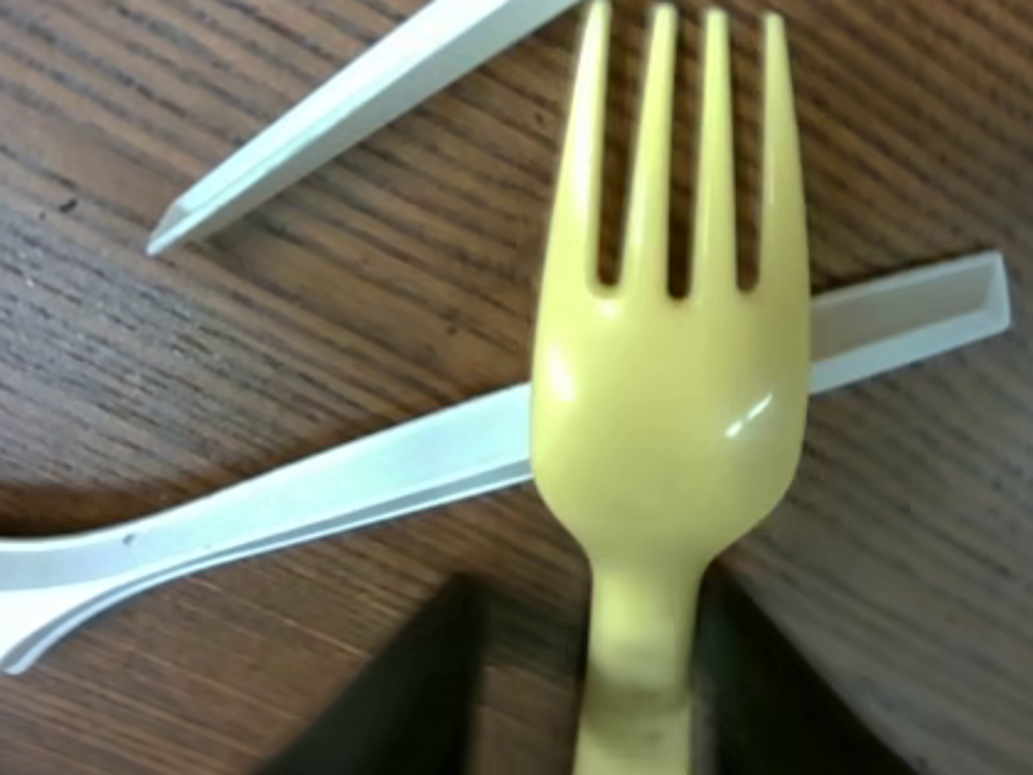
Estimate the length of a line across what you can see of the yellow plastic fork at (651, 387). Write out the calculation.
Real size ≈ 2.6 cm
Opposite edges: (532, 387), (807, 387)
Size in the image = 807 − 532 = 275 px
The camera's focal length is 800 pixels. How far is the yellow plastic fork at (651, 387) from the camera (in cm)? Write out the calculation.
Distance = focal length × real size / size in the image = 800 × 2.6 / 275 = 7.6 cm
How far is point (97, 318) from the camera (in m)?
0.08
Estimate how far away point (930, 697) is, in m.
0.10
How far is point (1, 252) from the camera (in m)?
0.08
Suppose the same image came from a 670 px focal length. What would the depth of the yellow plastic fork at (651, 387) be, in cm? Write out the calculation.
Distance = focal length × real size / size in the image = 670 × 2.6 / 275 = 6.3 cm
